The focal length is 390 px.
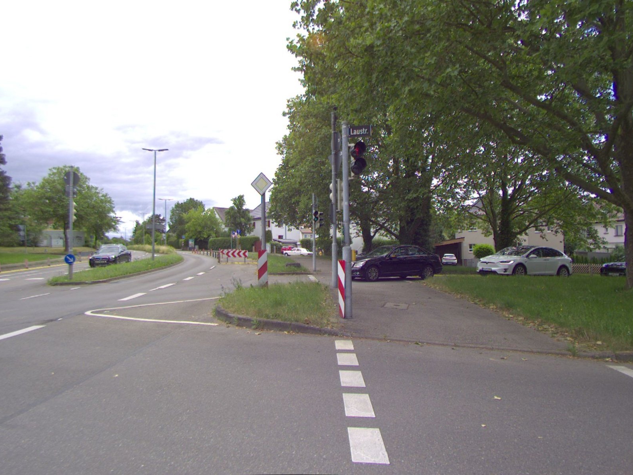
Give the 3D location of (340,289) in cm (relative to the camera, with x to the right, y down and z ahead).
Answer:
(41, 90, 703)

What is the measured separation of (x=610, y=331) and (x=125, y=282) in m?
14.3

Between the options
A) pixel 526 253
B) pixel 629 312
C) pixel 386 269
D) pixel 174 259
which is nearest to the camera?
pixel 629 312

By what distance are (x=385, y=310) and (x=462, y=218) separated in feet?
129

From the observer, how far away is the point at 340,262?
6990mm

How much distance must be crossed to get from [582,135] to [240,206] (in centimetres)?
6698

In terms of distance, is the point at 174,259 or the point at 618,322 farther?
the point at 174,259

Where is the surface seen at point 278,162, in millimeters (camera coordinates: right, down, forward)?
(-3440, -6365, 34399)

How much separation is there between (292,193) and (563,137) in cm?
2270

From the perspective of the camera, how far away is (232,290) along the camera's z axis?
853cm

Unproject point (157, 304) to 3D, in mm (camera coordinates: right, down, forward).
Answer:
(-3727, 1503, 8933)

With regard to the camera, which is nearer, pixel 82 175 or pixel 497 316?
pixel 497 316

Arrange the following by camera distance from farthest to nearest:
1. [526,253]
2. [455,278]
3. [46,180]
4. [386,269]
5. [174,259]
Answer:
[46,180] > [174,259] > [526,253] > [386,269] > [455,278]

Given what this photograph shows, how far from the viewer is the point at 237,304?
24.1ft

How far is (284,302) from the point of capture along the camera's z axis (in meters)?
7.14

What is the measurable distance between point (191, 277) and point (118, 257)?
40.4ft

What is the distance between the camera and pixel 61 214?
6045cm

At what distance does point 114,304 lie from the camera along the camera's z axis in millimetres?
9054

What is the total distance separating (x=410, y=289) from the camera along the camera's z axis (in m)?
10.7

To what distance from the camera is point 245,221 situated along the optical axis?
244 ft

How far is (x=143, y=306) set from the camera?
8.71 meters

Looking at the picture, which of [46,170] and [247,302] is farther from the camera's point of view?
[46,170]

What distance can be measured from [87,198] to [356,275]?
6114 cm
